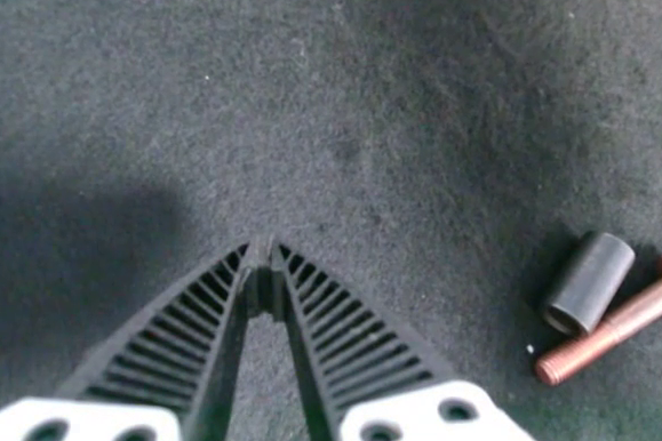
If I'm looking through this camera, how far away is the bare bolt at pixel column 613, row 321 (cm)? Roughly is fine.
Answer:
Roughly 17 cm
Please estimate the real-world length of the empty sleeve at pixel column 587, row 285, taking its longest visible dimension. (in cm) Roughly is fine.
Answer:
Roughly 4 cm
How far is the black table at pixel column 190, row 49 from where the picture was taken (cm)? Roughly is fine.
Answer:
Roughly 16 cm
